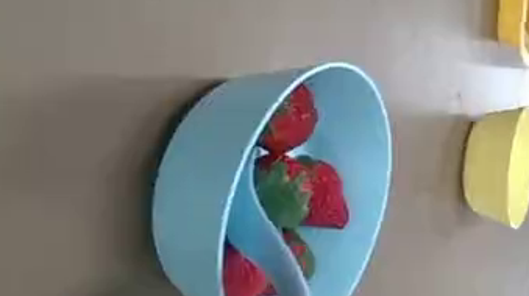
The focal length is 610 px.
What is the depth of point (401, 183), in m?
0.440
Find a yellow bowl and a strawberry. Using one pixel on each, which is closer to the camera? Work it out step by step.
Yellow bowl: pixel (501, 150), depth ~ 53.2 cm
Strawberry: pixel (292, 122), depth ~ 24.7 cm
Comparison: 24.7 < 53.2
Closer: strawberry
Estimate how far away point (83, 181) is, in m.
0.200
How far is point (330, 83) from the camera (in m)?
0.263
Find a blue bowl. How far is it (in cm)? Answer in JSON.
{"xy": [203, 193], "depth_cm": 19.6}
